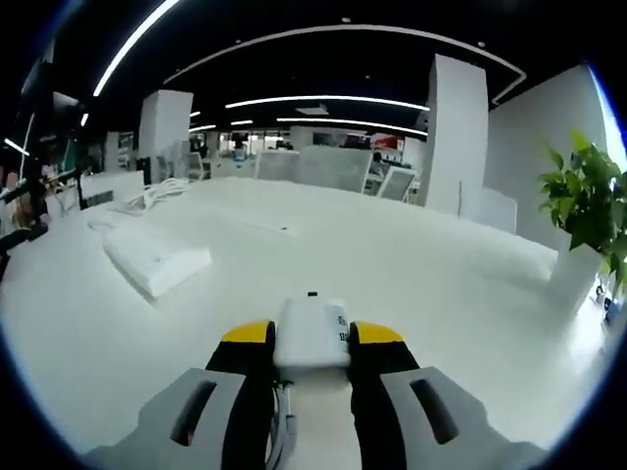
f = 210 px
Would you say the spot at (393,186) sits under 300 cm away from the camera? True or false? true
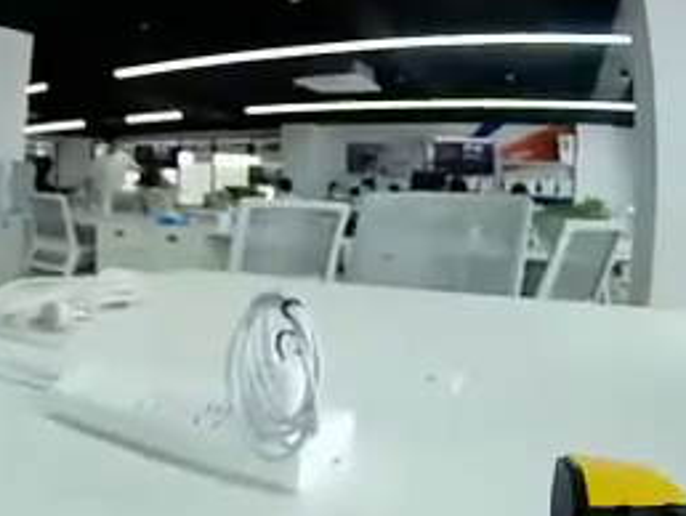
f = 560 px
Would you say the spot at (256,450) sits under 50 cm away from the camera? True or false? true
